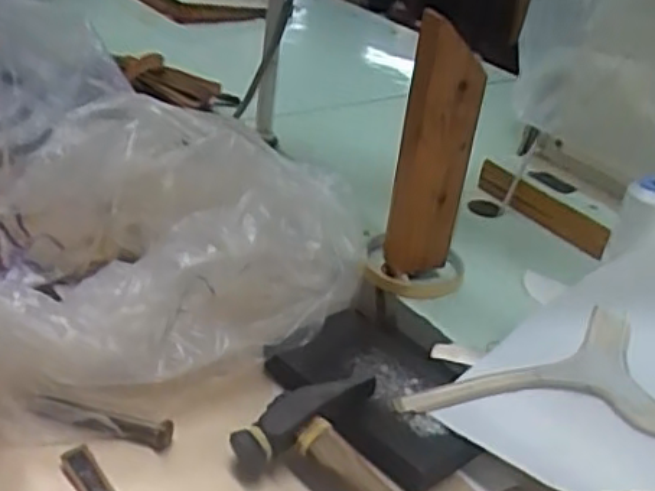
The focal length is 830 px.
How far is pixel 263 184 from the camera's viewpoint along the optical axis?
1.932ft

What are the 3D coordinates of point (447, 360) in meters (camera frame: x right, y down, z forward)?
(0.082, 0.078, 0.555)

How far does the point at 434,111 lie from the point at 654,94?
0.722ft

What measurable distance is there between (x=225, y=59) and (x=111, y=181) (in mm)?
525

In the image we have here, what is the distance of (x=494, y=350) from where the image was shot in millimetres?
558

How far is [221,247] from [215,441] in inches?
4.80

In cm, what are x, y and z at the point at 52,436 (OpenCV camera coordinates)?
(-16.4, 11.5, 50.1)

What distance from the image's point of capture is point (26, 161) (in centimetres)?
58.7

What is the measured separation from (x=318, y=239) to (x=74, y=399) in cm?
19.3

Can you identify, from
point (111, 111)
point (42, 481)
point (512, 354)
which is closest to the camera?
point (42, 481)

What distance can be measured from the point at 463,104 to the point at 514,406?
20.1cm

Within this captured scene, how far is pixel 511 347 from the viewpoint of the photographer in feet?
1.815

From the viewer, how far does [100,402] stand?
0.512m

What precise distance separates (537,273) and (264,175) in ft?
0.743

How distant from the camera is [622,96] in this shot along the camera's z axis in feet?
2.209

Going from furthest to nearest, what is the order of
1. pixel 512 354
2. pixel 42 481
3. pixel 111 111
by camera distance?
1. pixel 111 111
2. pixel 512 354
3. pixel 42 481

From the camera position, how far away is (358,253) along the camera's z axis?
0.613 metres

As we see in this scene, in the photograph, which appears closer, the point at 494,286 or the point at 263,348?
the point at 263,348

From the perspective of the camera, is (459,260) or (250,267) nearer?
(250,267)

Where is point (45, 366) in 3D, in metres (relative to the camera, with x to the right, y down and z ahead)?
(-0.170, 0.073, 0.508)

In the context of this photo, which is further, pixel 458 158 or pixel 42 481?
pixel 458 158

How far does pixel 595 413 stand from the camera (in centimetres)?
50.3

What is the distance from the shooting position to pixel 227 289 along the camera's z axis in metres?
0.541
